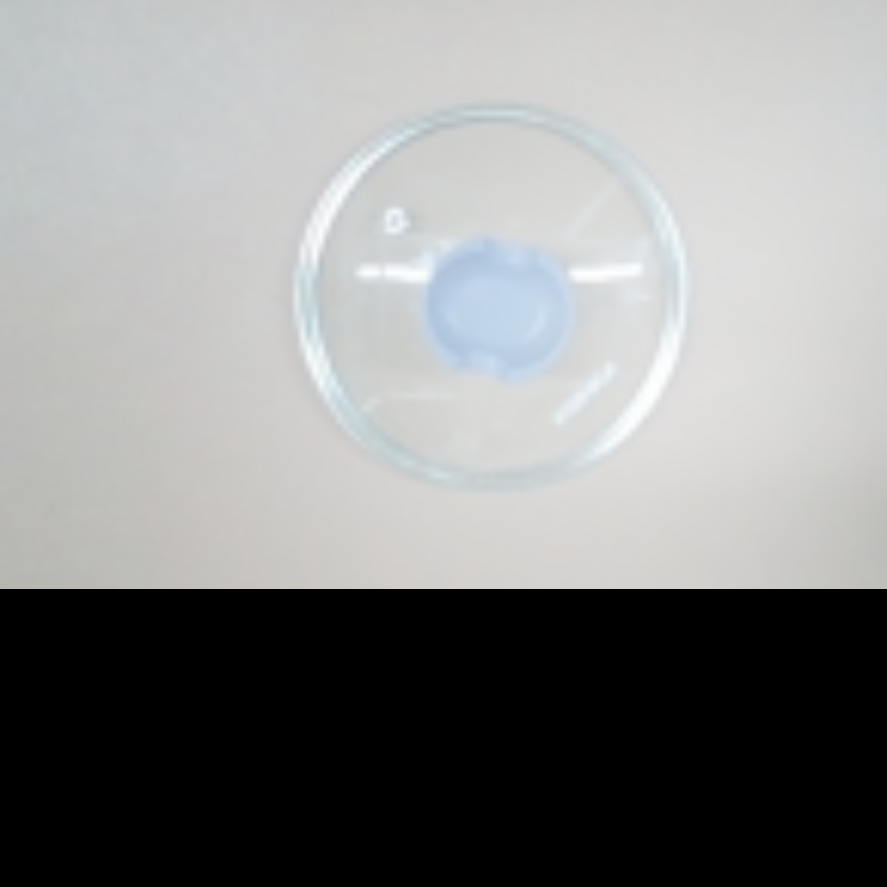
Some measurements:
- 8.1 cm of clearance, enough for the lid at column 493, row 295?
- No
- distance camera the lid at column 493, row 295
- 52.2 cm
